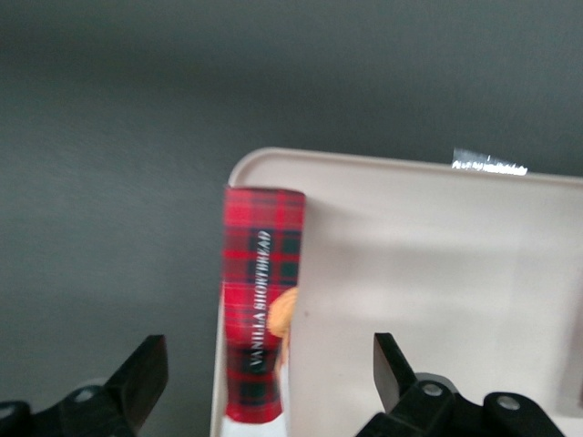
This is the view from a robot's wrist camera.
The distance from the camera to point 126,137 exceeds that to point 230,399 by 8.0 centimetres.
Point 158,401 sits 28.2 centimetres from the camera.
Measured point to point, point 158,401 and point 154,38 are 28.2 centimetres apart.
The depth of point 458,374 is 29.7 centimetres.
